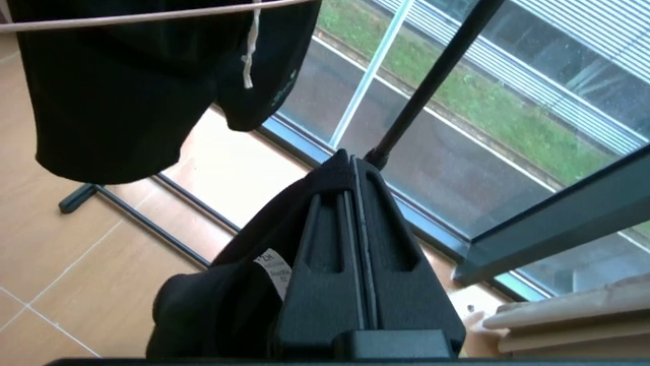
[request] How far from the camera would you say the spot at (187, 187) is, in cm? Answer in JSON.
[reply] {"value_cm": 116.4}
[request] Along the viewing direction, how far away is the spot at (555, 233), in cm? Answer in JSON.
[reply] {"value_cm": 96.6}
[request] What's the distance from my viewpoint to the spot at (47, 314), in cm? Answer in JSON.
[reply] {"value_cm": 88.6}
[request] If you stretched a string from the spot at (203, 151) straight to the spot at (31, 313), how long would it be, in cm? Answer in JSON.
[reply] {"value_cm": 68.7}
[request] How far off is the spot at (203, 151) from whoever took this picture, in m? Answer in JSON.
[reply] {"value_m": 1.252}
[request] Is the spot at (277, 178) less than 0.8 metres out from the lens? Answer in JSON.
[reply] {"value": false}
